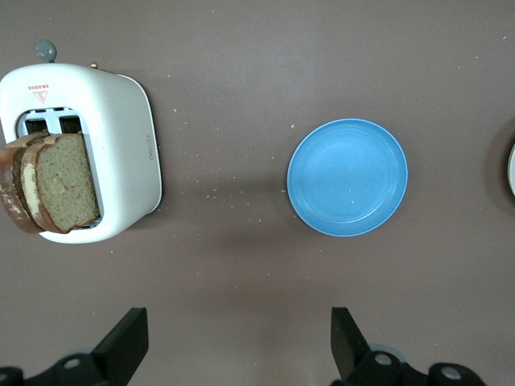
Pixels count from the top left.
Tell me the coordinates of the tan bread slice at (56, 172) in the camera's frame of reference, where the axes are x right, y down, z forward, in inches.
-8.7, -1.0, 13.2
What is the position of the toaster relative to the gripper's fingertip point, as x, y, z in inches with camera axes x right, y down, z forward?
-8.8, -6.9, 7.7
